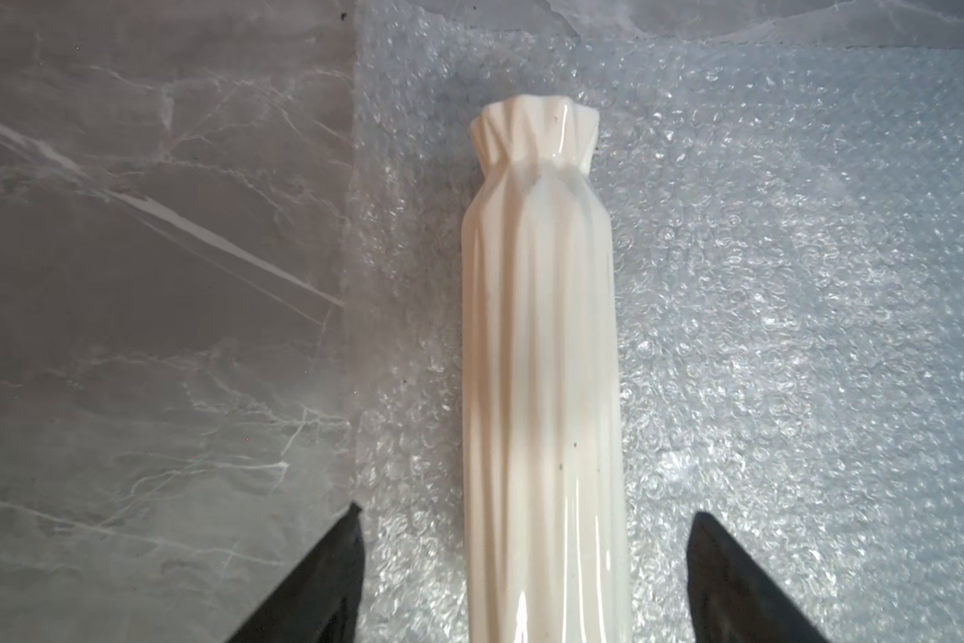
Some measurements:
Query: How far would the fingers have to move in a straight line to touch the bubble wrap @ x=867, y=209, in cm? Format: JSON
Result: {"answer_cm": 24.3}
